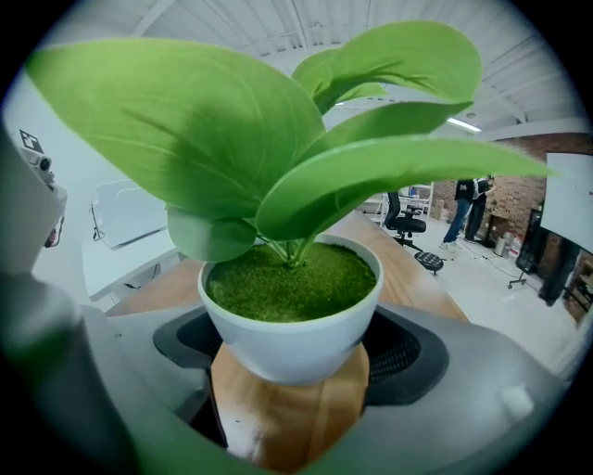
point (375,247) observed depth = 36 centimeters
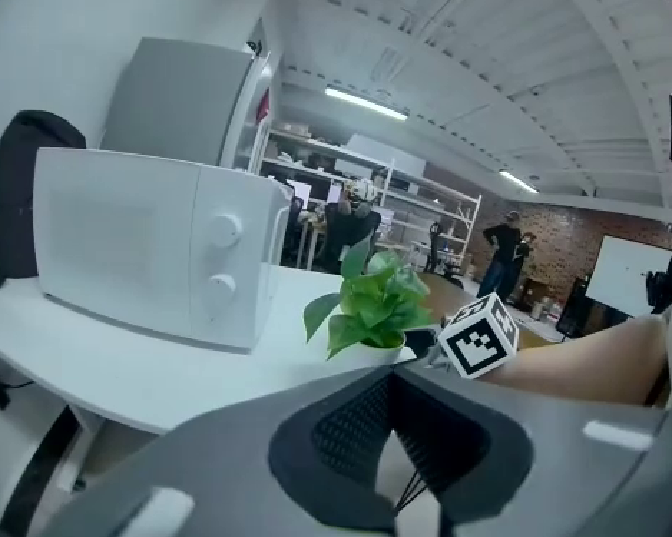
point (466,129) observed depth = 281 centimeters
